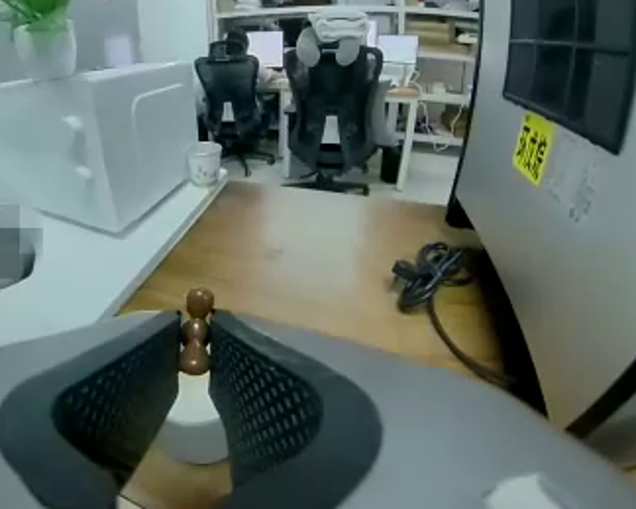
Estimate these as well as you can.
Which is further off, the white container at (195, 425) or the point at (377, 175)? The point at (377, 175) sits farther back.
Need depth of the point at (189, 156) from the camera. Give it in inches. Around 20.6 in.
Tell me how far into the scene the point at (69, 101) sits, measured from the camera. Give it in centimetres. I'd say 25.5 cm.
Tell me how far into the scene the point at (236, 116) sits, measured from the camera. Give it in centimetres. I'd estimate 213.5 cm.
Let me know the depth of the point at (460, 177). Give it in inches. 19.6 in.
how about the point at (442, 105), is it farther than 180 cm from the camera Yes.
